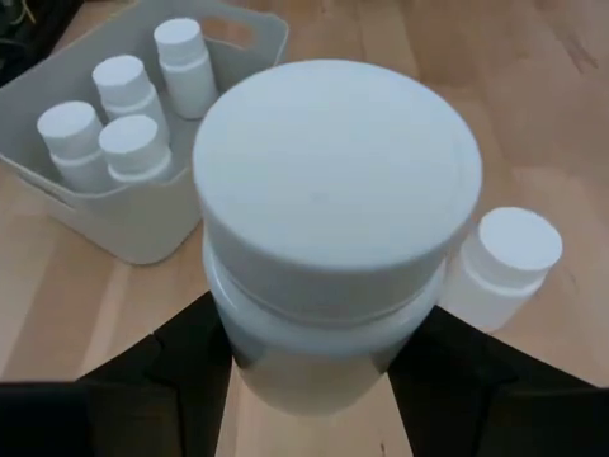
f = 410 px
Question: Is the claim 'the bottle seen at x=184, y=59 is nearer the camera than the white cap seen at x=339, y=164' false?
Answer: yes

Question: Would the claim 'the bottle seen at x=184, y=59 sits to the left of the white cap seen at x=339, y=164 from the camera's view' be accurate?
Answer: yes

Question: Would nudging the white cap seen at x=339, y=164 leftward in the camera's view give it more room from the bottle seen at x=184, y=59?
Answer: no

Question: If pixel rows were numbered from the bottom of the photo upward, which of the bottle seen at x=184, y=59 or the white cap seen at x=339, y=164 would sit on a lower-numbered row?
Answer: the white cap

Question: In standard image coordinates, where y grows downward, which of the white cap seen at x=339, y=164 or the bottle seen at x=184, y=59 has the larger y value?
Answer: the white cap

